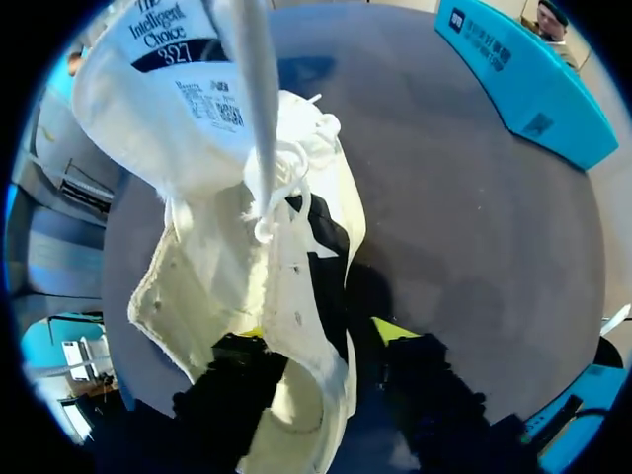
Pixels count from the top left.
### distance from camera to the surface at 286,88? Answer in a sentence.
The camera is separated from the surface at 286,88 by 0.206 m.

### If you stretched a string from the surface at 400,231 straight to the surface at 497,332, how long would it be? Answer in a sentence.
Measured point to point, the surface at 400,231 and the surface at 497,332 are 0.141 m apart.

### Depth of the surface at 400,231 from the viewer? Answer in a sentence.
From the lens, the surface at 400,231 is about 0.162 m away.

### How far back from the lens is the surface at 334,85? Answer in a sentence.
The distance from the camera to the surface at 334,85 is 0.199 m.

### Of the surface at 373,405 and the surface at 325,79, which one is farther from the camera? Answer in a sentence.
Of the surface at 325,79 and the surface at 373,405, the more remote from the camera is the surface at 325,79.

### What's the distance to the surface at 497,332 from the camera position? Answer in a sentence.
From the viewpoint of this photo, the surface at 497,332 is 0.136 m away.

### What is the distance between the camera and the surface at 431,310? Answer in a sentence.
The distance between the lens and the surface at 431,310 is 0.149 m.

